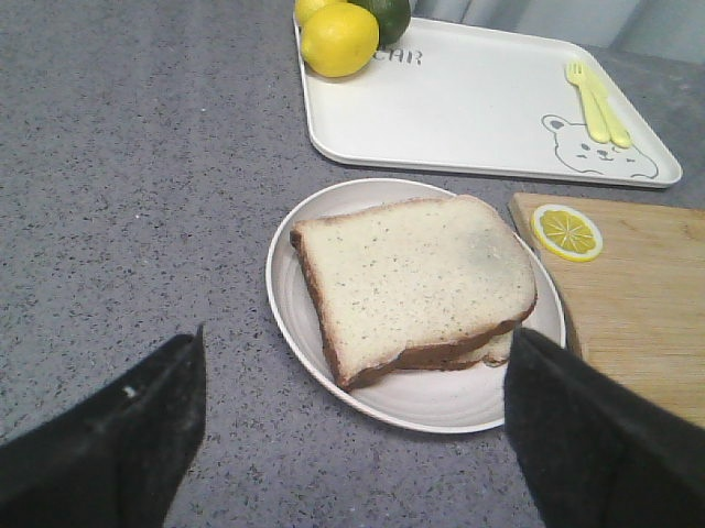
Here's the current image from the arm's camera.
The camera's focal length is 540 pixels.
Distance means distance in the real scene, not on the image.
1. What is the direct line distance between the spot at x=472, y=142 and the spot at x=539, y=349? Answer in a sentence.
My estimate is 17.4 inches.
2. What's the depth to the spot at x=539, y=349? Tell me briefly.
Depth: 3.8 inches.
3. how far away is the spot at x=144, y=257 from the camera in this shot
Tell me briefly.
Roughly 13.7 inches.
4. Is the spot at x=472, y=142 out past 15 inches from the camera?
yes
